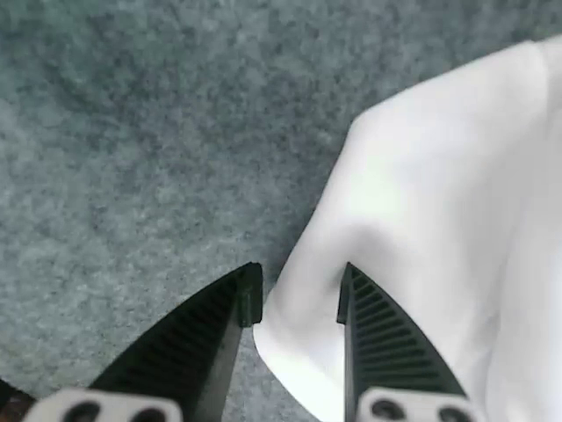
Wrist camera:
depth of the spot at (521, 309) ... 13.2 cm
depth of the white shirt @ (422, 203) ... 11.3 cm
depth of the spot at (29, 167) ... 10.2 cm
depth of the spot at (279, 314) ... 13.6 cm
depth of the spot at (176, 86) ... 9.6 cm
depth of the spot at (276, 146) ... 10.5 cm
